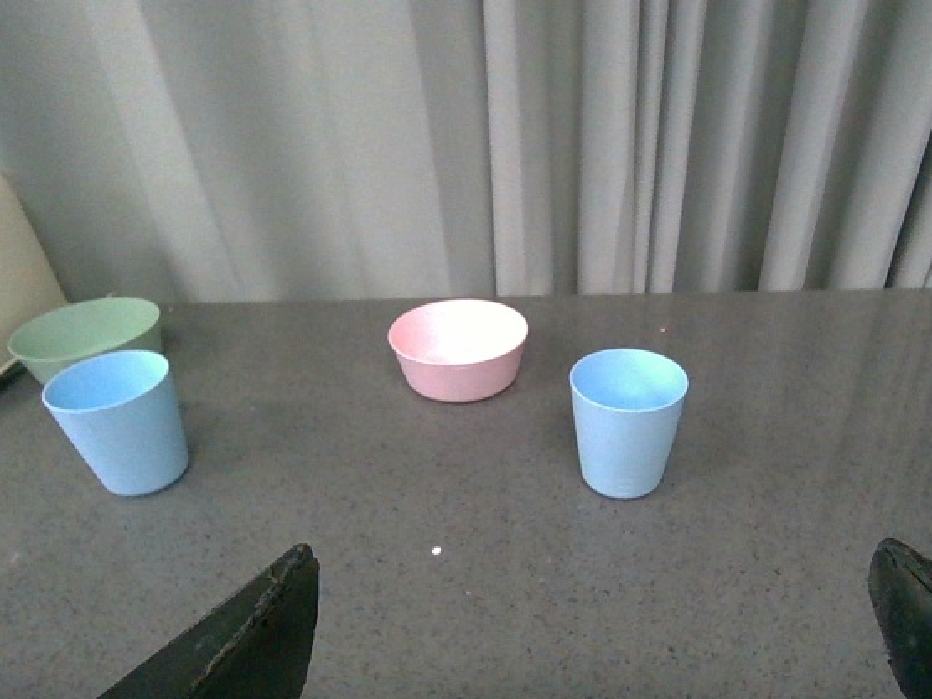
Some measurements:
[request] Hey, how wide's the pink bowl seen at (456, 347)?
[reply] 4.4 in.
